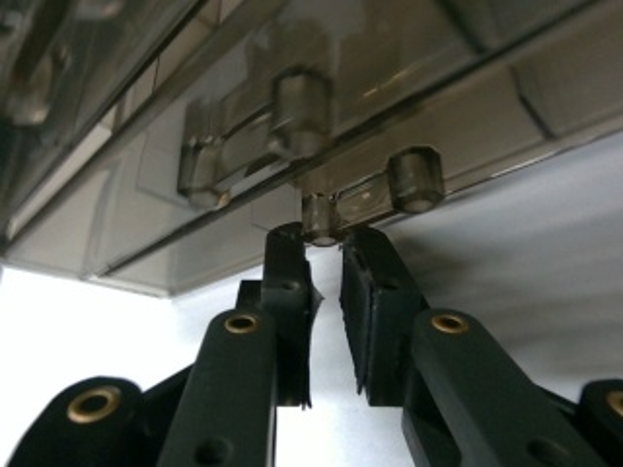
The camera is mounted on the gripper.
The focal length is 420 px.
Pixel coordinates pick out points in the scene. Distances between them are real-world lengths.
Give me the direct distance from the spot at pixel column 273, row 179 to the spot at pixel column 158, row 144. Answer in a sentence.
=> The spot at pixel column 273, row 179 and the spot at pixel column 158, row 144 are 23 millimeters apart.
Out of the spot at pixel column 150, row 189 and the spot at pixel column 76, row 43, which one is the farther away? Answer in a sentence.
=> As for the spot at pixel column 150, row 189 and the spot at pixel column 76, row 43, the farther away is the spot at pixel column 150, row 189.
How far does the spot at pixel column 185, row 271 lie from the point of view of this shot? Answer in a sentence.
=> Judging by eye, the spot at pixel column 185, row 271 is 144 millimeters from the camera.
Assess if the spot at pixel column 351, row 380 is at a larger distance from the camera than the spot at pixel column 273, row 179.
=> Yes.
